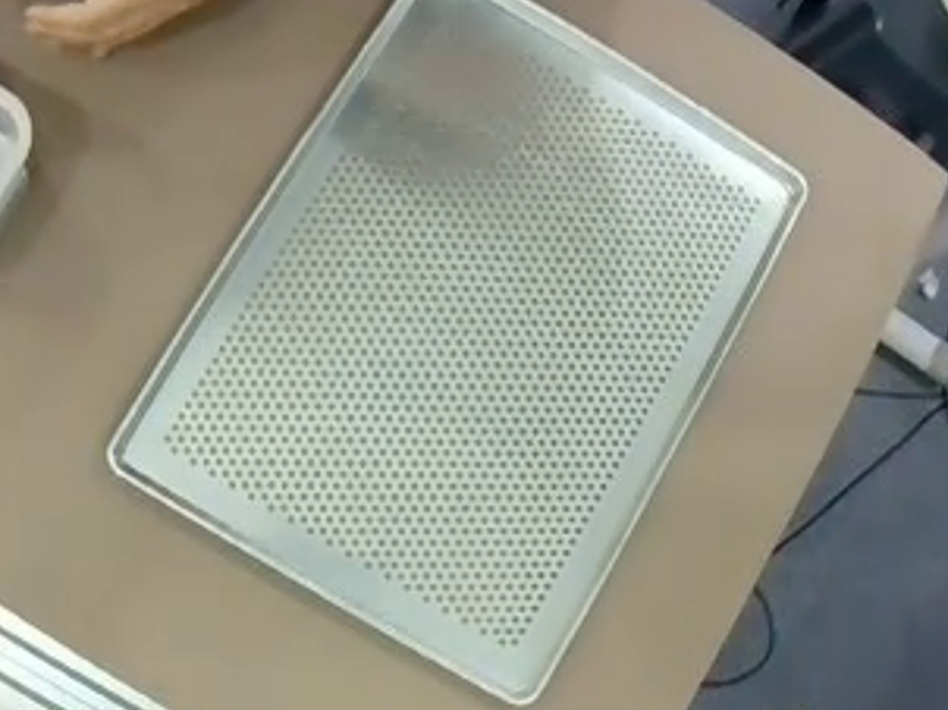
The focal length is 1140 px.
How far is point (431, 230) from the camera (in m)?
0.72
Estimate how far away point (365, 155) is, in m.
0.72
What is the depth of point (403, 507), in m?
0.71
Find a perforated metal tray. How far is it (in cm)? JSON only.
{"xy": [469, 315], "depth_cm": 71.9}
